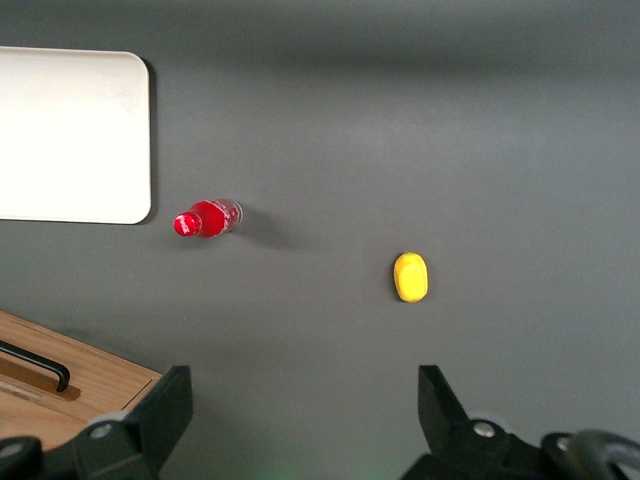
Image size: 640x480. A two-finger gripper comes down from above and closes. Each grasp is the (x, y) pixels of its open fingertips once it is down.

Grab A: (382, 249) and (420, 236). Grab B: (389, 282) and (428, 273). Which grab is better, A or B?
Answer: B

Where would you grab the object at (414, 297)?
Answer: [[387, 278], [429, 272]]

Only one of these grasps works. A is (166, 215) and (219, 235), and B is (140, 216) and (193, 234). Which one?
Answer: A

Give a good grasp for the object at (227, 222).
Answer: [[195, 201], [206, 240]]

